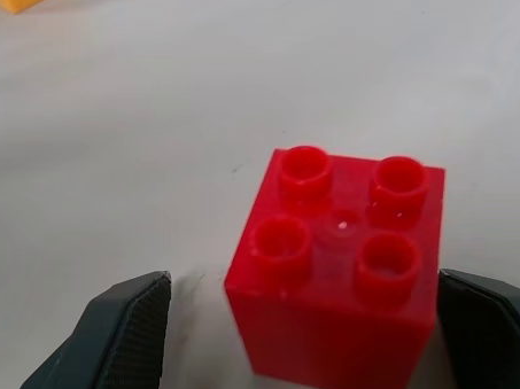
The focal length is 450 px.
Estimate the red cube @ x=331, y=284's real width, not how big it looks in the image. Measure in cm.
3.2
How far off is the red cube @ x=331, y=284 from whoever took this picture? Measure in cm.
7.1
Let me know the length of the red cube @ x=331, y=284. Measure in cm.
4.6
